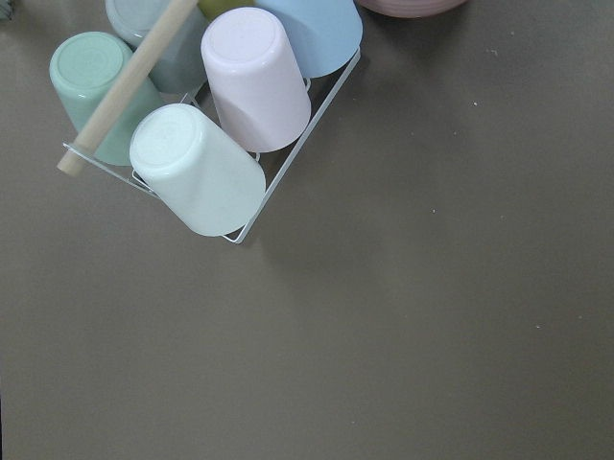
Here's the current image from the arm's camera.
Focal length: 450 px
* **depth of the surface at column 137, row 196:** 0.458 meters
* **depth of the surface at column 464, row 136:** 0.421 meters
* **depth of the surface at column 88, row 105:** 0.305 meters
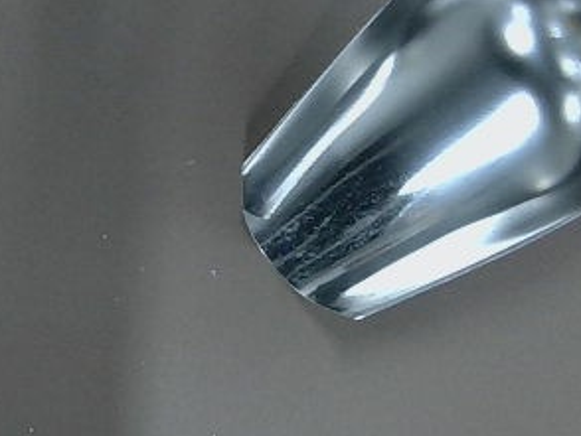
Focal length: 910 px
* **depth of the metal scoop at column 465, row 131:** 0.325 meters
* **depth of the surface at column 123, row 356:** 0.345 meters
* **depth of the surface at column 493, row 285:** 0.352 meters
